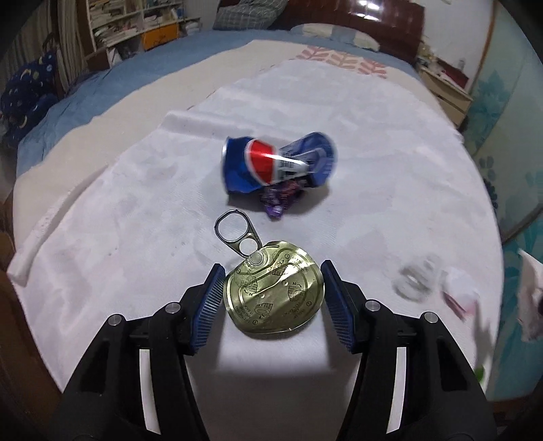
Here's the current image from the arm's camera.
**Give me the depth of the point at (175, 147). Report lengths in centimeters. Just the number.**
23.8

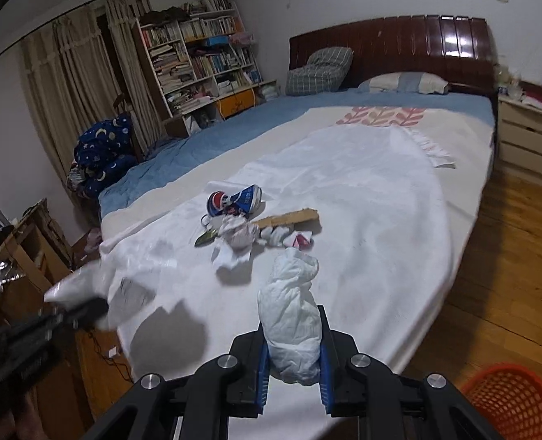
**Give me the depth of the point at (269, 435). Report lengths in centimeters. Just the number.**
15.4

